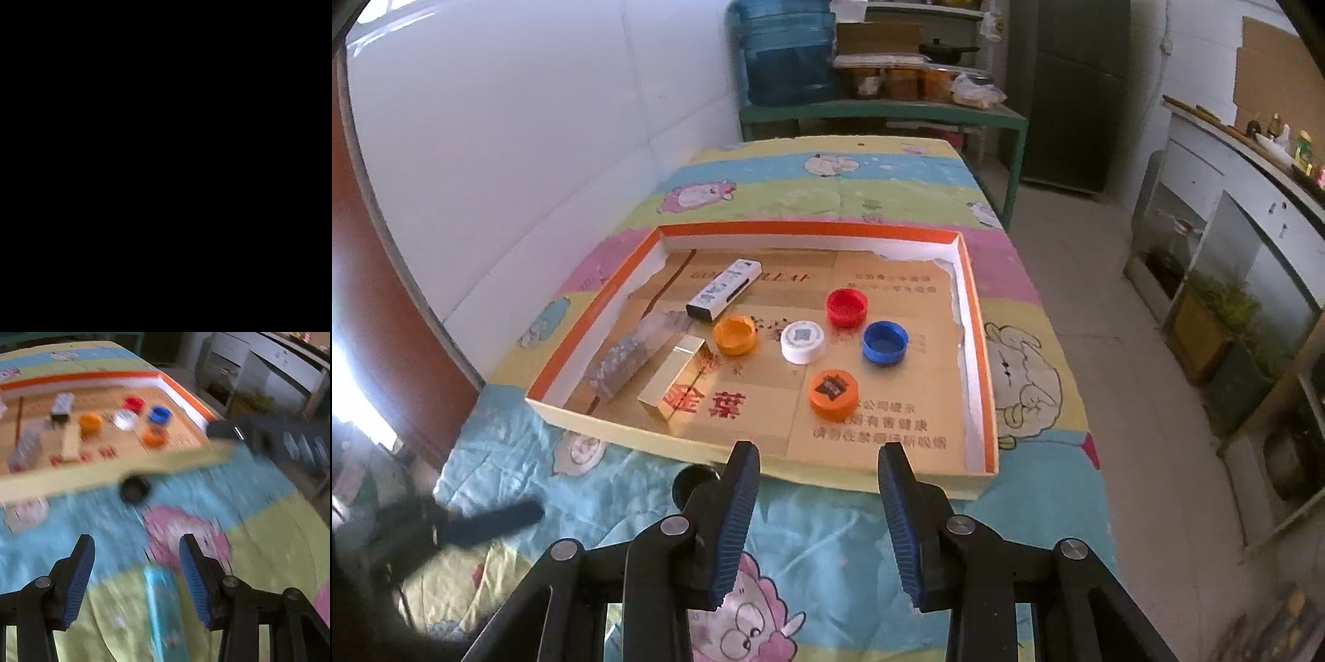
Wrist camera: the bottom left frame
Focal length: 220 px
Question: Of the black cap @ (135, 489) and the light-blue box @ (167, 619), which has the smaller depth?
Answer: The light-blue box

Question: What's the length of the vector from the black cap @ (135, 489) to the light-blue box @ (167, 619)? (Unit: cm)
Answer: About 11.6 cm

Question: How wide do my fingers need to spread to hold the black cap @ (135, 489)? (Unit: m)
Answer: About 0.031 m

